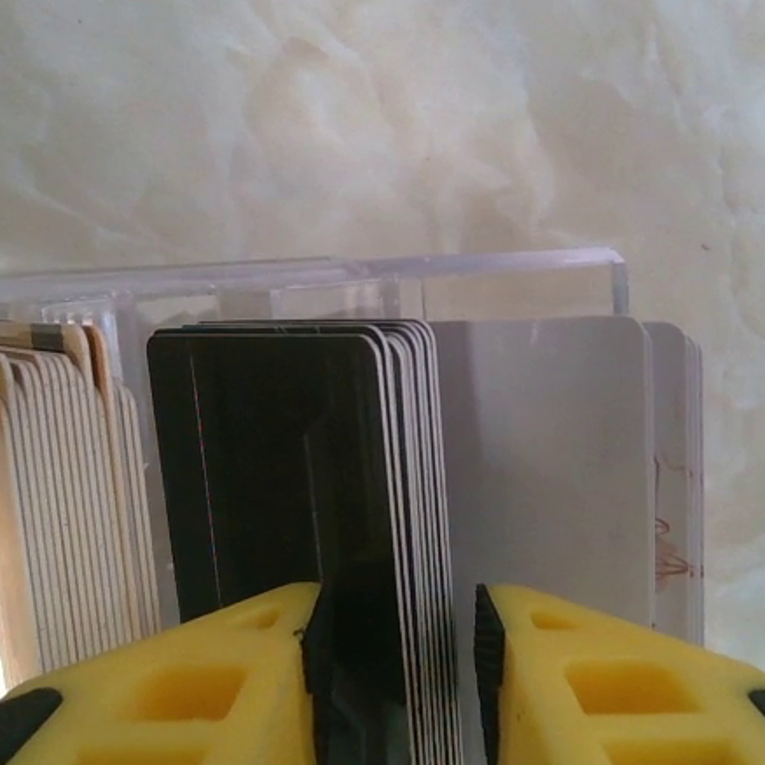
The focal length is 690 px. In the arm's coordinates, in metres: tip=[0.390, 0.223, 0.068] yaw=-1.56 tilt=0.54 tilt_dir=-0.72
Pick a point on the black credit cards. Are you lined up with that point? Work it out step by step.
Black credit cards: at (264, 474)
Where the gripper would land: (408, 618)
Offset right in the image ~ -0.017 m
Offset up in the image ~ 0.019 m
Image right, in the arm's axes = (cos(yaw), sin(yaw)) = (cos(-1.56), sin(-1.56)) = (0.011, -1.000)
Image up, in the arm's axes = (-sin(yaw), cos(yaw)) = (1.000, 0.011)
Move = offset right * image right + offset up * image up = -0.017 * (0.011, -1.000) + 0.019 * (1.000, 0.011) = (0.019, 0.017) m
New position = tip + move = (0.390, 0.223) + (0.019, 0.017) = (0.409, 0.240) m
Length of the move = sqrt(0.019**2 + 0.017**2) = 0.025 m
Lined up (within 0.02 m)? 0.025 >= 0.02, so no
